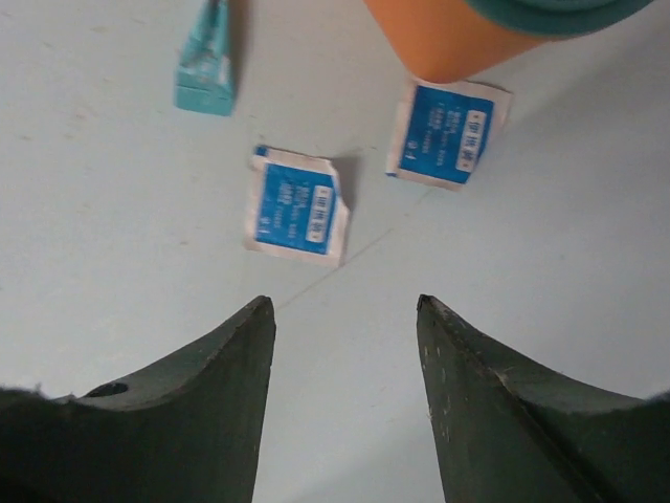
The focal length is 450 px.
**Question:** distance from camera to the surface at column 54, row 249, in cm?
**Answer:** Approx. 23 cm.

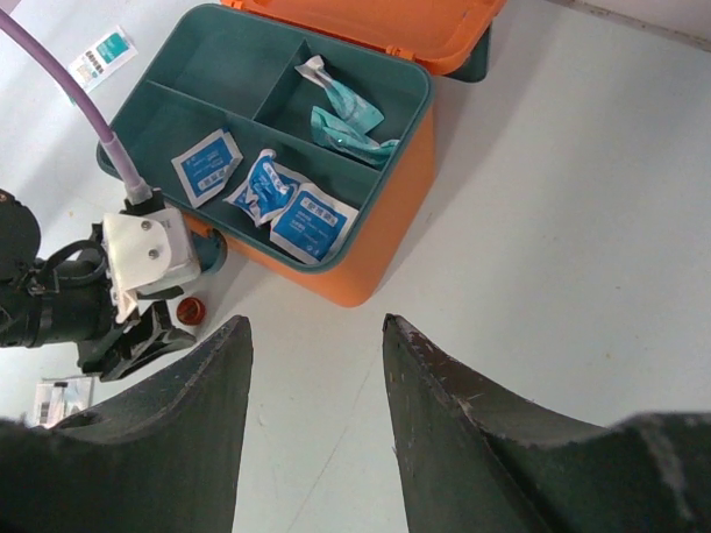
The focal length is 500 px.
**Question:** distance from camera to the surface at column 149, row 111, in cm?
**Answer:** Approx. 39 cm.

